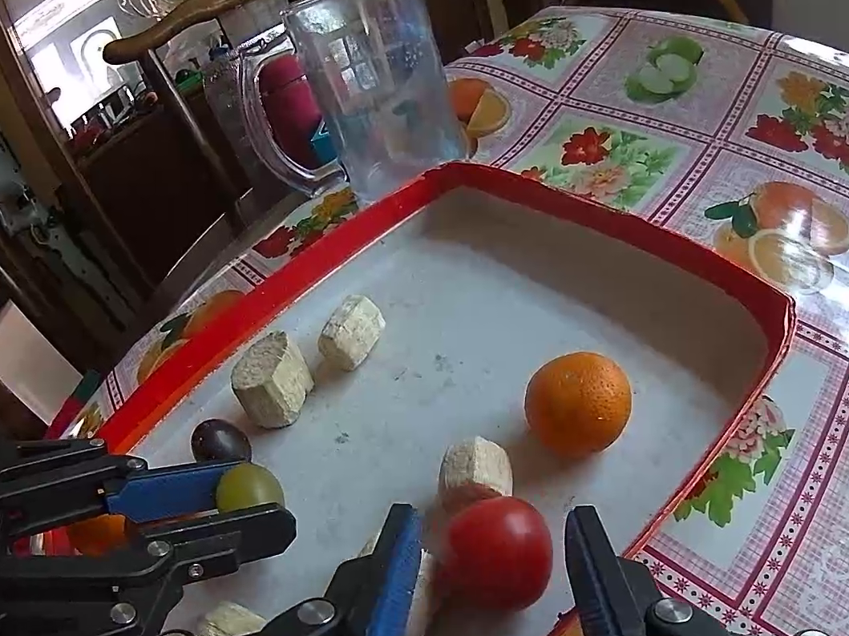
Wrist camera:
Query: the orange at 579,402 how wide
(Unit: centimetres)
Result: 3.6 centimetres
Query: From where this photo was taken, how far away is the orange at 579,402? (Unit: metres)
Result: 0.150 metres
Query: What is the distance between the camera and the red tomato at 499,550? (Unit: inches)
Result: 4.8 inches
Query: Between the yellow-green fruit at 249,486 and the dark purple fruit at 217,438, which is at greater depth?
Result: the dark purple fruit
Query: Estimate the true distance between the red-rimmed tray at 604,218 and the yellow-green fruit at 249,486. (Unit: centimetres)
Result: 18.1 centimetres
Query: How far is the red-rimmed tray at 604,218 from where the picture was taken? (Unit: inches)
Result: 8.1 inches
